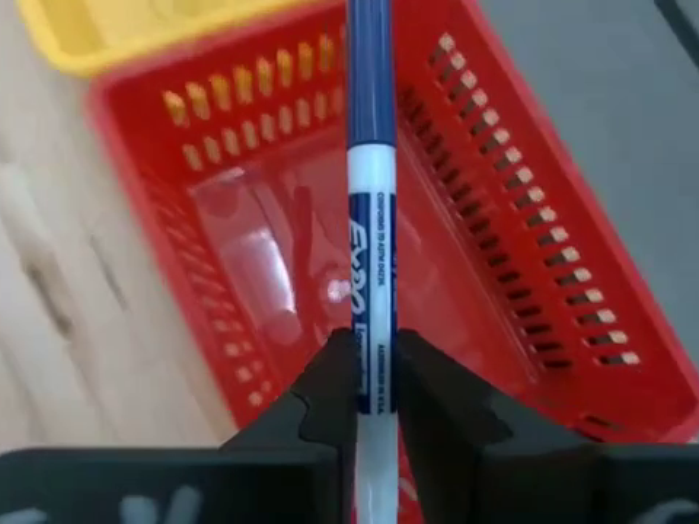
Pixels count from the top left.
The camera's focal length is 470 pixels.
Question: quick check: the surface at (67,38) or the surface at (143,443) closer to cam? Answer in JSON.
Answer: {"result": "surface at (67,38)"}

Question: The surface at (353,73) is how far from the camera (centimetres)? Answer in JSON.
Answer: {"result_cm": 10.7}

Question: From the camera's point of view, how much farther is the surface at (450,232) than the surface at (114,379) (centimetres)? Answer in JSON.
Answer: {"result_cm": 3.3}

